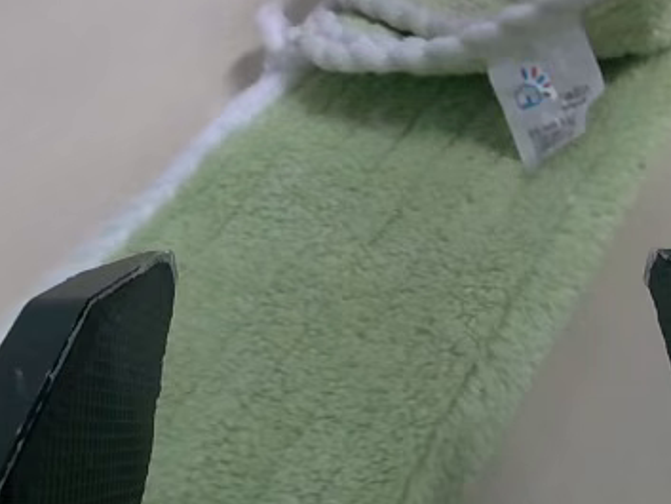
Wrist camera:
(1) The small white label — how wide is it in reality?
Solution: The real width of the small white label is roughly 26 millimeters.
